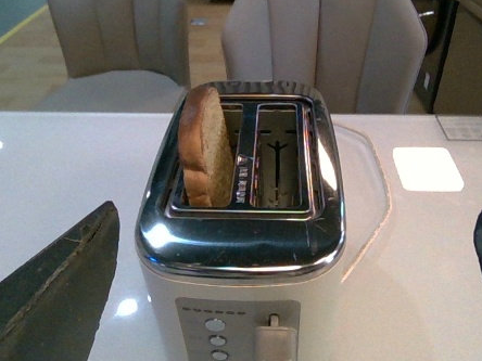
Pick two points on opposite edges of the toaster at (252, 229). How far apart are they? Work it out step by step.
Physical size: about 14.4 cm
Edge pixels: (136, 229), (344, 229)
Size in the image = 344 - 136 = 208 px
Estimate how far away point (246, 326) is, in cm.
29.0
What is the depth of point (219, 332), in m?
0.297
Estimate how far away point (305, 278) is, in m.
0.273
